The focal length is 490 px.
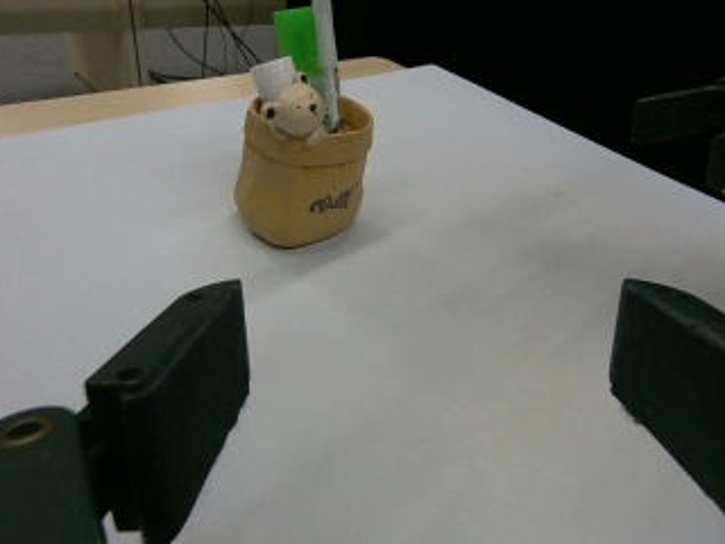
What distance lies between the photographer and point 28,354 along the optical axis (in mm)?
234

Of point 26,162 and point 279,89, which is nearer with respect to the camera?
point 279,89

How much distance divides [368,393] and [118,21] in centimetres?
162.0

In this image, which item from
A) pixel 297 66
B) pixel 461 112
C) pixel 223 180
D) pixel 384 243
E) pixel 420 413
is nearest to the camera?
pixel 420 413

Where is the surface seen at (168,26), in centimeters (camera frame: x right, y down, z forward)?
(-58.0, -74.0, 150.7)

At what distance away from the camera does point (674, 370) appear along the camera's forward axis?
0.08m

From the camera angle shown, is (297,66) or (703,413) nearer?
(703,413)

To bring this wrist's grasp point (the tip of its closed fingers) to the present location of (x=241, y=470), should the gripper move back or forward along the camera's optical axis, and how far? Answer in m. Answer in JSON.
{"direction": "forward", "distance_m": 0.094}

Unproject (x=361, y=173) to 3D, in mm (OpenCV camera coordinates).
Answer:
(0, -64, 322)

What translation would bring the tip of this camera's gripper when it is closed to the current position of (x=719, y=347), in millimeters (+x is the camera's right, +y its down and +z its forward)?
(37, 4, -42)

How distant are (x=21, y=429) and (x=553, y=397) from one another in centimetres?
25.1

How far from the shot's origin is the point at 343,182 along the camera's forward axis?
0.31 m

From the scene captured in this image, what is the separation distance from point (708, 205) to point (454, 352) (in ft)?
1.26

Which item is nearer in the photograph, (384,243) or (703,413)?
(703,413)

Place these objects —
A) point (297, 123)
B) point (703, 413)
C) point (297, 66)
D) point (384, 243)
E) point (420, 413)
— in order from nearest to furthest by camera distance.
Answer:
point (703, 413) → point (420, 413) → point (297, 123) → point (297, 66) → point (384, 243)

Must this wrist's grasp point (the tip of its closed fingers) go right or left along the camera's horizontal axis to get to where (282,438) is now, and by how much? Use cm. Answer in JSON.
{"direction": "left", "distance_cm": 5.2}

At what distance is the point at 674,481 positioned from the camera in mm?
231

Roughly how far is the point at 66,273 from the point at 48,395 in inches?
3.18

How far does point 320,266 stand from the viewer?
31.4 centimetres

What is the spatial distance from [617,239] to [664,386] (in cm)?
36.1

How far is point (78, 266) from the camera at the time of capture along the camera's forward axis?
11.09 inches

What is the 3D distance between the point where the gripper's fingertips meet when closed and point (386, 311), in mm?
180

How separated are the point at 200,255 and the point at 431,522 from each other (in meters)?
0.20

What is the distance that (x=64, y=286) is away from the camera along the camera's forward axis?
0.27m

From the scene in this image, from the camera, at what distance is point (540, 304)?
320 mm

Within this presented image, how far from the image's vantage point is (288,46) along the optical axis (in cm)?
30.0

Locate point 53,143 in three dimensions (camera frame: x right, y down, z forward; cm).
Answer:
(-22.6, -9.4, 37.2)
